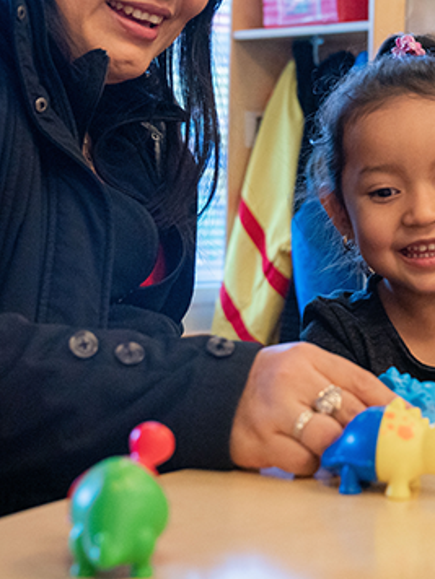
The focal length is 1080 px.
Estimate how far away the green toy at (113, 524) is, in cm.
51.8
